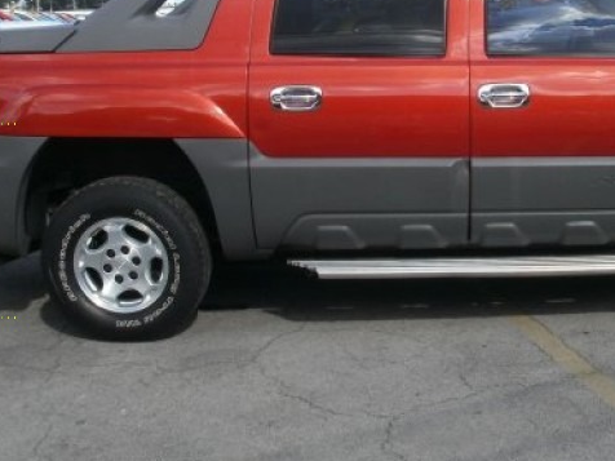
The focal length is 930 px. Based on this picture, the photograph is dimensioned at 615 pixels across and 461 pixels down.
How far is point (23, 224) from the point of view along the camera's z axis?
472 cm

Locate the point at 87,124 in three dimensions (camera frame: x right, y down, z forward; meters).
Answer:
(-1.02, -0.50, 4.44)

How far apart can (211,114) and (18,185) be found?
1.00 meters

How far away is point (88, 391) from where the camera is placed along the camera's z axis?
4.18 m

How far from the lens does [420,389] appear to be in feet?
13.0

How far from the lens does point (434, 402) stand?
3.83 m

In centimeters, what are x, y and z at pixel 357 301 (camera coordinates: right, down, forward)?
(28, 39, 513)

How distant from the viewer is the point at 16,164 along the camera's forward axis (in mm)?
4551

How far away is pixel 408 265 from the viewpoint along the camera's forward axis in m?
4.42

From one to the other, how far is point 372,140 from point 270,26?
2.40 ft

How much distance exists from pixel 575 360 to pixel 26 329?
2.78 m

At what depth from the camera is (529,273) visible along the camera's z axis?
4.33 metres

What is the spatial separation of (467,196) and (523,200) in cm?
27

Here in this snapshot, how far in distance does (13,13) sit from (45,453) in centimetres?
2632

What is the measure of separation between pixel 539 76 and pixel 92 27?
6.99 feet

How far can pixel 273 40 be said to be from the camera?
4.38 metres

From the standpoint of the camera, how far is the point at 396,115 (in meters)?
4.27

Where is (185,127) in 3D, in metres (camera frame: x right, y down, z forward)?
(-0.56, -0.48, 4.37)
